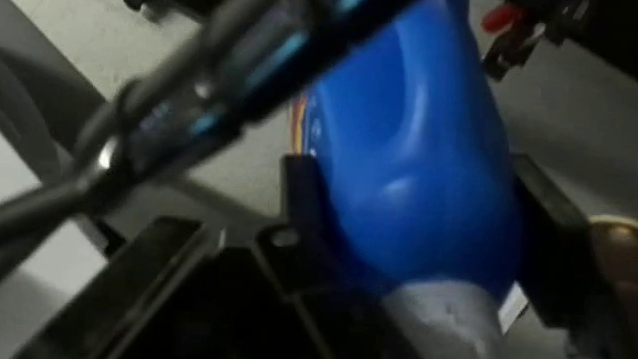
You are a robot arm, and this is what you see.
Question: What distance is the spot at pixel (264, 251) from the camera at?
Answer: around 0.122 metres

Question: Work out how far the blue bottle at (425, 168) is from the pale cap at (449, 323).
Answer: around 0.028 metres

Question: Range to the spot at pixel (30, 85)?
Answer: around 0.588 metres

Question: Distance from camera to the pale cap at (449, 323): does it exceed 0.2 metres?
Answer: no

